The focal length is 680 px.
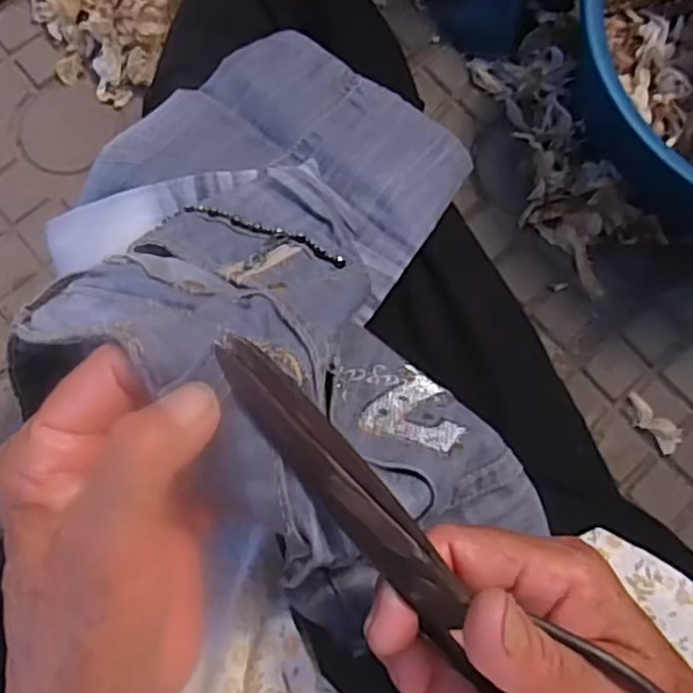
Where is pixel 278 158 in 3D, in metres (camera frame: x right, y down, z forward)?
(-0.044, -0.122, 0.431)

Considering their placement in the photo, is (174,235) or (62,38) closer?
(174,235)

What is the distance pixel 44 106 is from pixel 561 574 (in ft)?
2.02

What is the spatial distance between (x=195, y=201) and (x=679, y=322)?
468 mm

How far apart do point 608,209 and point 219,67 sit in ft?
1.20

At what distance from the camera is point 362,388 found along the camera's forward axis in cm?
30.5

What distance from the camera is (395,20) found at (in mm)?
668

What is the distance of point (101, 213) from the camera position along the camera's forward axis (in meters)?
0.37

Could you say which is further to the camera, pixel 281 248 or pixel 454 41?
pixel 454 41

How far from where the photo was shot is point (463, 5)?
656mm

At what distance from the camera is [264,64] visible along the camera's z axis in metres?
0.45

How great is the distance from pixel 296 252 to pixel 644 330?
42.5cm

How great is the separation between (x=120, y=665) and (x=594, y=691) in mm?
128

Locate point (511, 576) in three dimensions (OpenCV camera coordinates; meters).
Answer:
(0.051, 0.071, 0.224)

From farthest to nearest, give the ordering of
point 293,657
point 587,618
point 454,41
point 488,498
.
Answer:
point 454,41 > point 488,498 > point 293,657 > point 587,618

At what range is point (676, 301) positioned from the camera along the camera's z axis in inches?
24.98

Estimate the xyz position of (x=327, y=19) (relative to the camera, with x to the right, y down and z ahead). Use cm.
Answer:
(-1.5, -26.6, 53.5)

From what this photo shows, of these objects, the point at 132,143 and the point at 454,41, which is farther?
the point at 454,41

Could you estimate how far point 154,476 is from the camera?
0.603 ft

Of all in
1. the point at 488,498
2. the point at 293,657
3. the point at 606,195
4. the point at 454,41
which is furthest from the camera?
the point at 454,41

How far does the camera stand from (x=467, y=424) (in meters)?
0.30

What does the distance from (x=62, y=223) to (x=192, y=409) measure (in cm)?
23.6

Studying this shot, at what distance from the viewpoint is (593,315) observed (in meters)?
0.63
